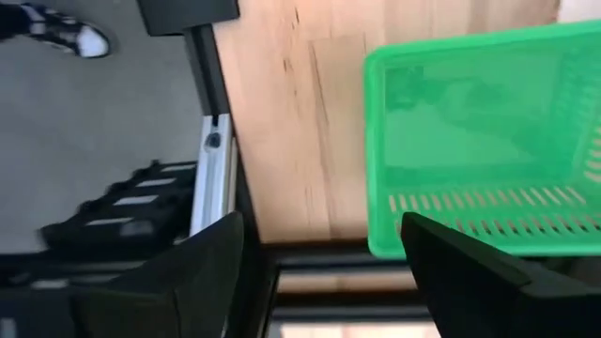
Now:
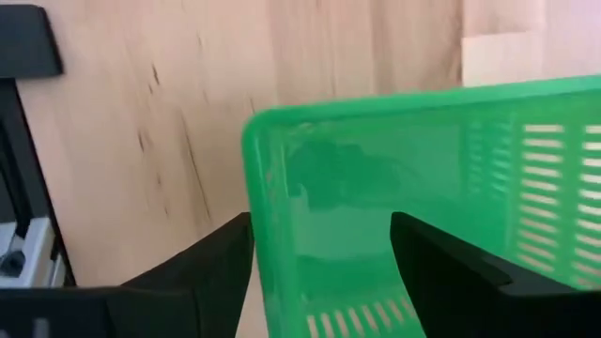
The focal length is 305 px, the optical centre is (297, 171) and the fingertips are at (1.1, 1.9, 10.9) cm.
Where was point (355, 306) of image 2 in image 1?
[426, 193]
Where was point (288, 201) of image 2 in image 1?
[384, 117]
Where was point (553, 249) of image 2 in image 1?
out of view
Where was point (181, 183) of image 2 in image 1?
[309, 93]
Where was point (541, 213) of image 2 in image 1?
out of view
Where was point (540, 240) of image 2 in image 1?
out of view
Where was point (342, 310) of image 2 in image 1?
[415, 194]
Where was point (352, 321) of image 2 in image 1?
[422, 202]
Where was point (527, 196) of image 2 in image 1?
out of view
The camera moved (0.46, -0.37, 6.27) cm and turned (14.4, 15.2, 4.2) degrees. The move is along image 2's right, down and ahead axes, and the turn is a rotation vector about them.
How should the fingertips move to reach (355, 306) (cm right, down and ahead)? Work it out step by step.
Match in image 1: (426, 193)
Lens distortion: small
With the camera's turn undone = (426, 193) rotated by (-14.4, -15.2, -4.2) degrees = (346, 262)
Disparity in y = 262 - 306 = -44 px
Pixels from centre = 262 - 171 = 91 px
Depth = (focal length * move down - pixels from centre * move ahead) / disparity = (305 * (-0.37) - 91 * 6.27) / (-44) = (-112.85 - 570.57) / (-44) = -683.42 / (-44) = 15.5 cm
Right of the camera = (x - centre x) * depth / focal length = (355 - 297) * 15.5 / 305 = 2.9 cm
Down from the camera = (y - centre y) * depth / focal length = (306 - 171) * 15.5 / 305 = 6.9 cm
Offset = (right, down, depth) - fingertips = (2.9, 6.9, 15.5) - (1.1, 1.9, 10.9) = (1.8, 5.0, 4.6) cm
Would closing now pinch that exact spot? no
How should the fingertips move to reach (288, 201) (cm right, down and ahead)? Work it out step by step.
Match in image 1: (384, 117)
Lens distortion: small, but the point shifts too little to triangulate reliably
Estimated depth: about 13.7 cm
Right of the camera = (x - centre x) * depth / focal length = (288 - 297) * 13.7 / 305 = -0.4 cm
Down from the camera = (y - centre y) * depth / focal length = (201 - 171) * 13.7 / 305 = 1.3 cm
Offset = (right, down, depth) - fingertips = (-0.4, 1.3, 13.7) - (1.1, 1.9, 10.9) = (-1.5, -0.6, 2.8) cm
Would closing now pinch that exact spot? no
